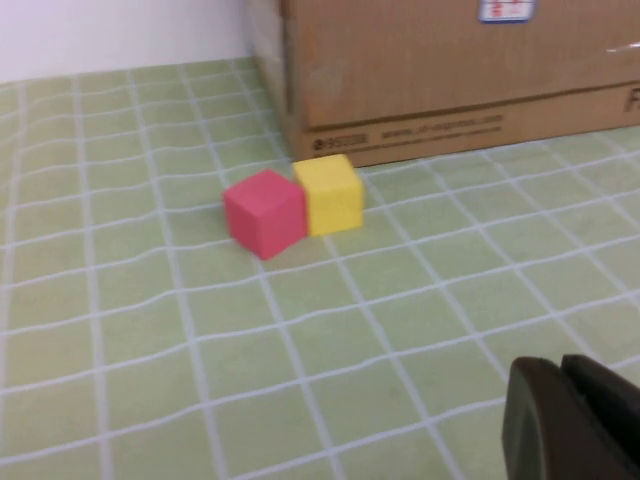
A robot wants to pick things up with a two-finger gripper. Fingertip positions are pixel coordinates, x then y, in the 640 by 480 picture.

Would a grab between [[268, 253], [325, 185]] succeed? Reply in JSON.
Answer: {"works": false, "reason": "blocked"}

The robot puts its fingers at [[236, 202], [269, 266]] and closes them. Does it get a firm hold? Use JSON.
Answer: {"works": true}

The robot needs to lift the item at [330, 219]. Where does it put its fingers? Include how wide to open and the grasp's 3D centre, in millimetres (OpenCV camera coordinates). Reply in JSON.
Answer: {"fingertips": [[246, 254], [365, 205]], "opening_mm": 90, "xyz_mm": [-5, -12, 386]}

